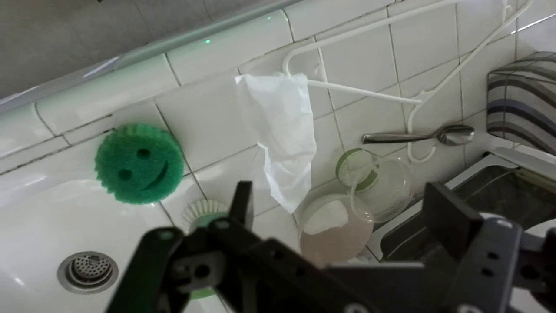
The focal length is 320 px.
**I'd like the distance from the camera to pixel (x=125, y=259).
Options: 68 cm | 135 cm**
68 cm

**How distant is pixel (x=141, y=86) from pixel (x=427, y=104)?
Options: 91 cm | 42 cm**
42 cm

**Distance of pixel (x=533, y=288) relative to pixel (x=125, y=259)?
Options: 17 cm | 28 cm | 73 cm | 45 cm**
73 cm

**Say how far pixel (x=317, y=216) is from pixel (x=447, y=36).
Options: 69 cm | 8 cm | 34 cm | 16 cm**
34 cm

